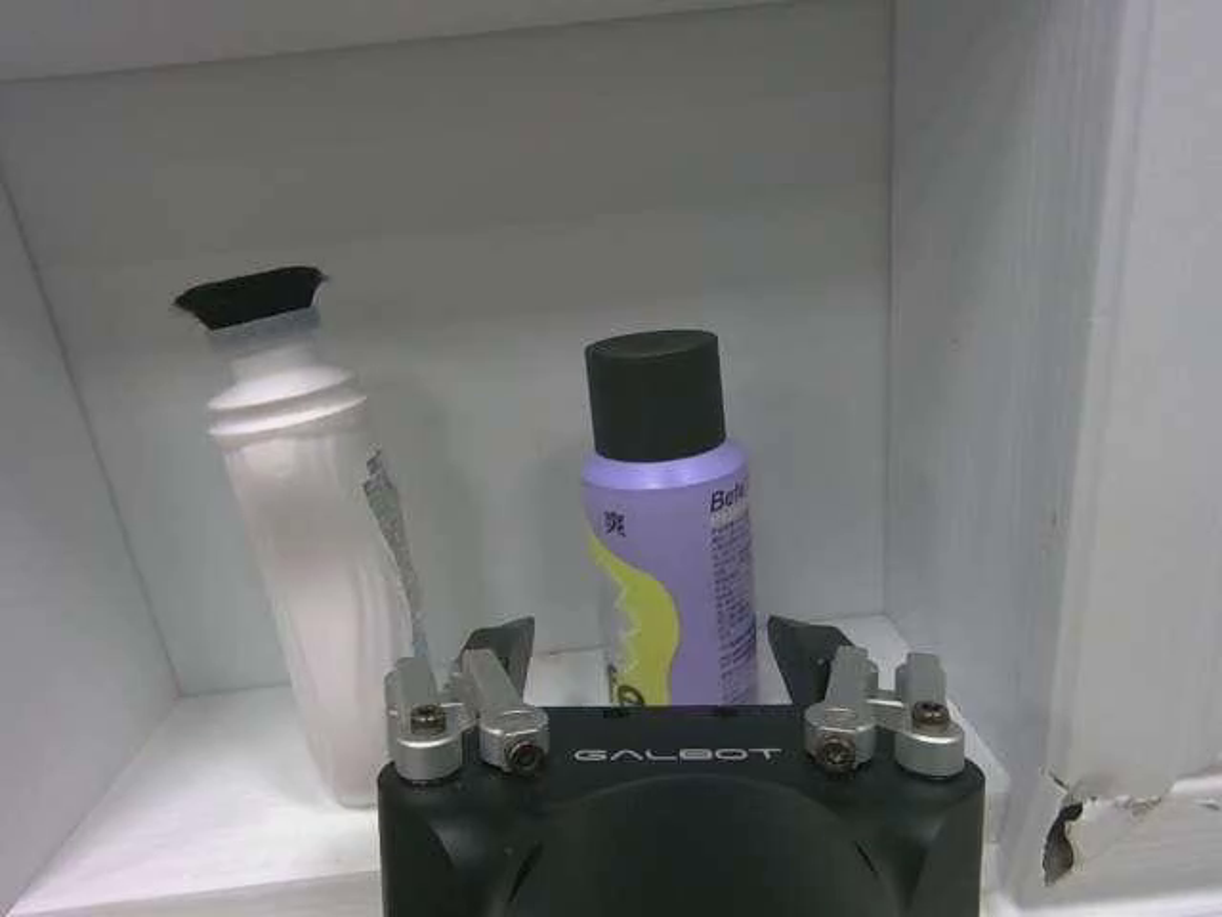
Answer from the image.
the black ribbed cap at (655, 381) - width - 3.2 cm
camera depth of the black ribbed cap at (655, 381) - 17.5 cm
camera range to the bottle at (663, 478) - 17.8 cm
